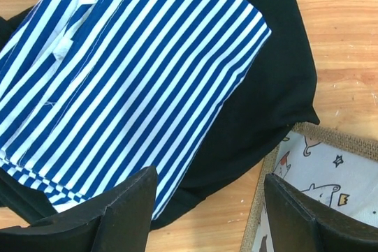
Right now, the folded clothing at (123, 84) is 10 cm from the gripper tips.
